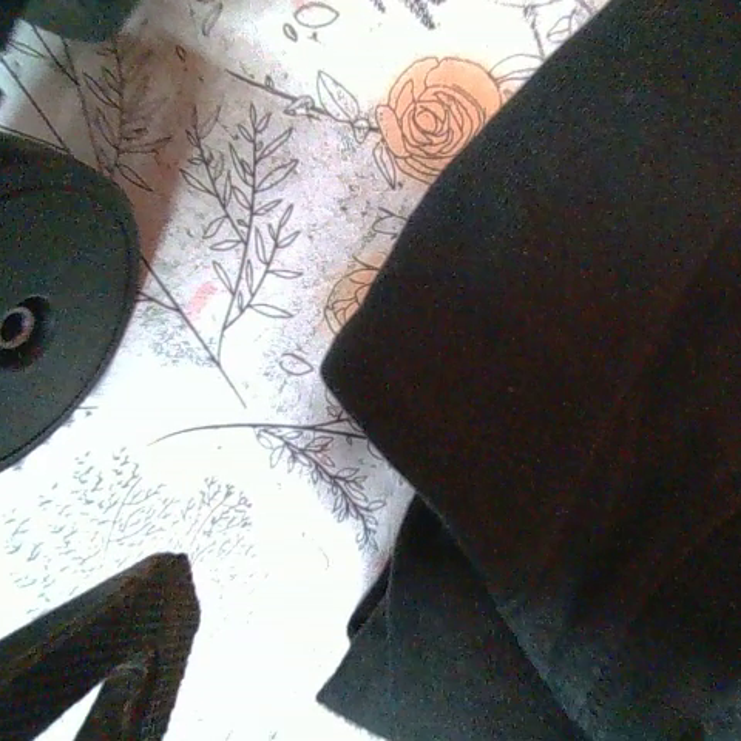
how far should the hand go to the side and up or down to be in front of the cloth seen at (667,289)
Answer: Right: 3.9 cm; up: 3.4 cm
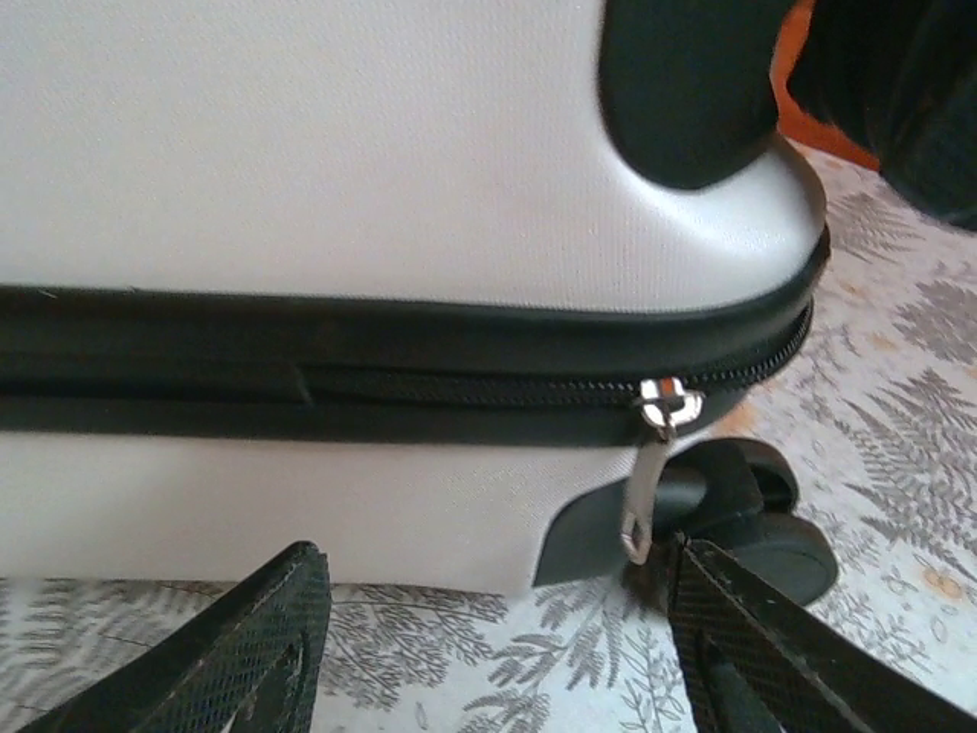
how far should the hand go to the side and up or down to be in front of the luggage seen at (371,278)
Answer: Left: 2.2 cm; up: 4.1 cm
